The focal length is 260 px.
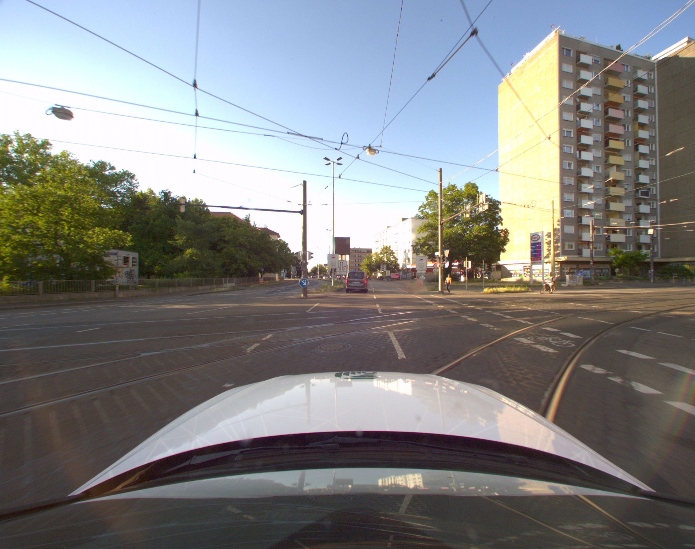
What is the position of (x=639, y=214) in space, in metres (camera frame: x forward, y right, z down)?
(49.03, 54.13, -10.81)

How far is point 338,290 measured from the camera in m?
24.7

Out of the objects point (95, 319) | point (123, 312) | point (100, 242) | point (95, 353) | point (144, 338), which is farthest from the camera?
point (100, 242)

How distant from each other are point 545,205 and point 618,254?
42.8 ft

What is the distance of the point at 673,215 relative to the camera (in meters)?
48.4

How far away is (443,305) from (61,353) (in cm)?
1339

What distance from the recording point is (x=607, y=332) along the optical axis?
7.04 metres

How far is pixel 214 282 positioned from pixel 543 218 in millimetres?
54946

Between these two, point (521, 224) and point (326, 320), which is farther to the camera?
point (521, 224)

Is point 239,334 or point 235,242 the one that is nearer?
point 239,334

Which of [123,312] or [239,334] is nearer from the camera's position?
[239,334]

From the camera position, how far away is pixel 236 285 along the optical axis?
4016 centimetres

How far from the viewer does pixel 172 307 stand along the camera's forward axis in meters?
13.8

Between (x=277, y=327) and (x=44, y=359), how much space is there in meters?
4.69

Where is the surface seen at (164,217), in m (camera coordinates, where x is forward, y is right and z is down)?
(40.11, -28.94, -8.38)

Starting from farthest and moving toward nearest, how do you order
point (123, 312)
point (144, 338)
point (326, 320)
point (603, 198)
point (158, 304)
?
point (603, 198) > point (158, 304) > point (123, 312) > point (326, 320) > point (144, 338)

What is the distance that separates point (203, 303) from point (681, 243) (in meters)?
76.3

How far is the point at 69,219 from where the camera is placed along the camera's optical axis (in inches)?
683

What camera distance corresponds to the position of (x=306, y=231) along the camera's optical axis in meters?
18.0

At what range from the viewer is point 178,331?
745cm

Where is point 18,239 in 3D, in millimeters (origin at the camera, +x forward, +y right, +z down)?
(16326, -20987, -2054)

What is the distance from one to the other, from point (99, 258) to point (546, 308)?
27.9m

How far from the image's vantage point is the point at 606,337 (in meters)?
6.46
